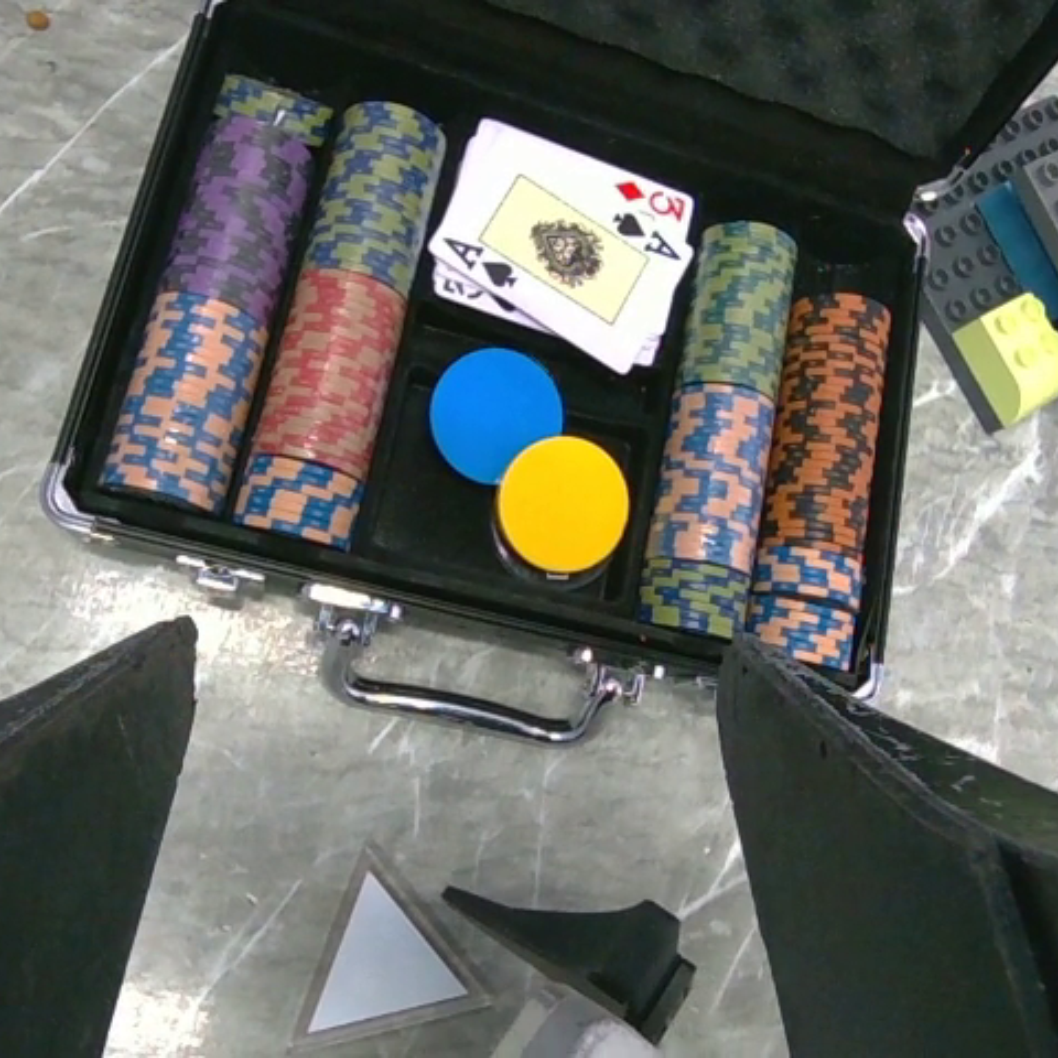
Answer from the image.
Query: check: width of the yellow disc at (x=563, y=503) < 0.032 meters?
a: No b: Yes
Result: a: No
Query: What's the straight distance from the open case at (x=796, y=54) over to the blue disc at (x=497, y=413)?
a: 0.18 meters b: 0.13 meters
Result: a: 0.18 meters
